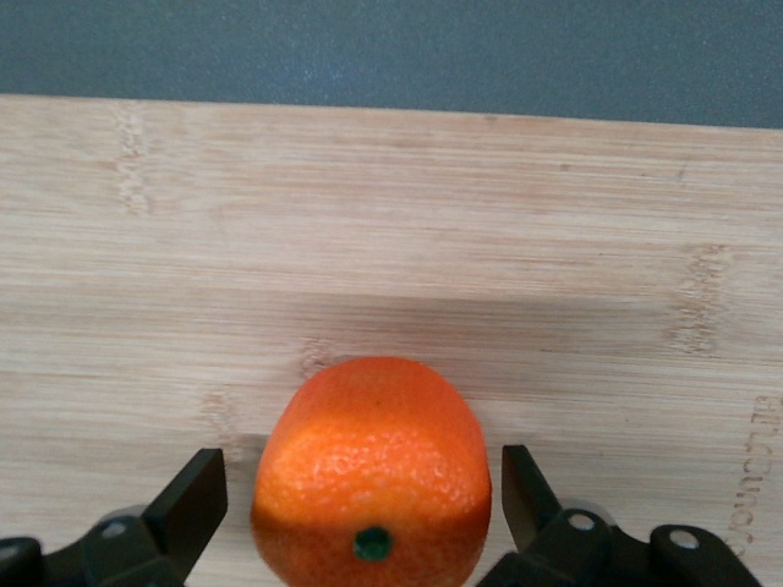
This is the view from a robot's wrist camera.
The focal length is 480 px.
**Question:** Give the end-effector-frame move to the cutting board at (202, 253), all three parts. (Unit: m) Reply in plain English.
**Answer:** 0.052 m to the left, 0.078 m up and 0.005 m back, relative to the hand.

**Question:** Quick sanity check: is the orange at (373, 495) closer than 0.03 m to the end effector tips?
**Answer:** No

